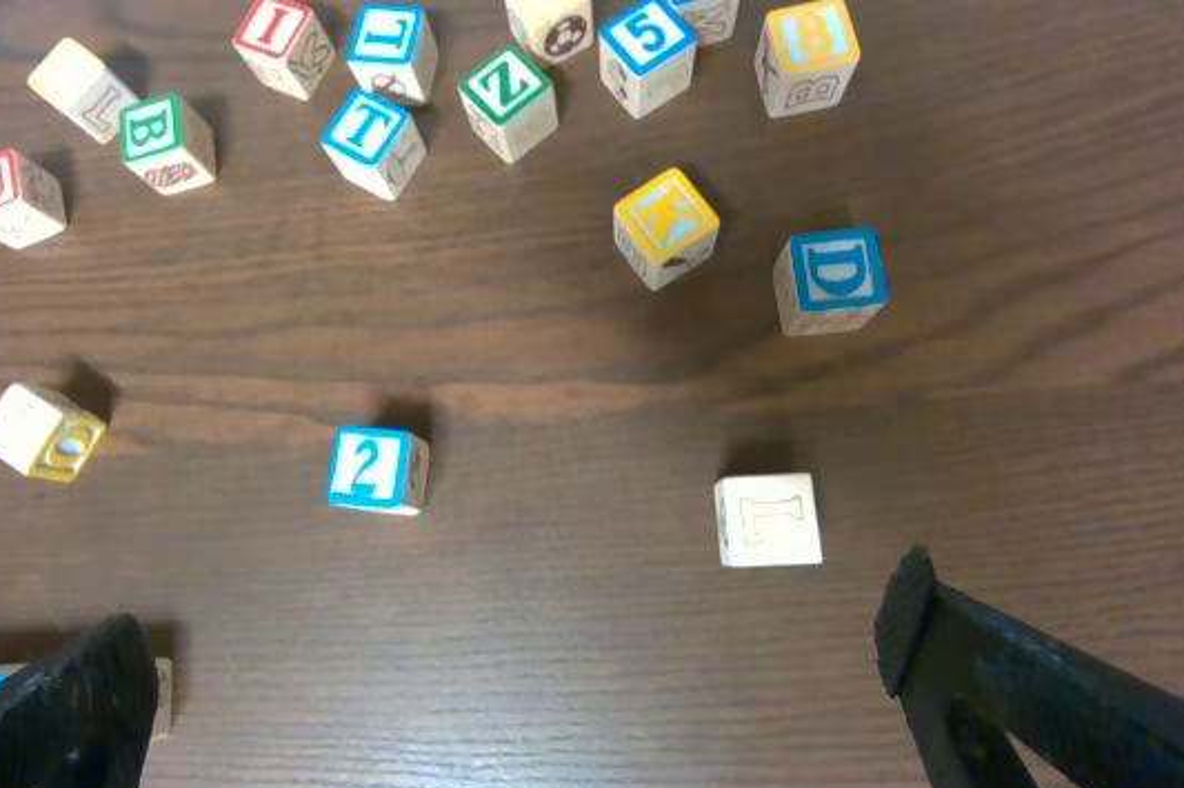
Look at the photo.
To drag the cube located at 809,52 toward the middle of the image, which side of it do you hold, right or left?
left
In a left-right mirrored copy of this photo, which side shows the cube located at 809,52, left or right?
left
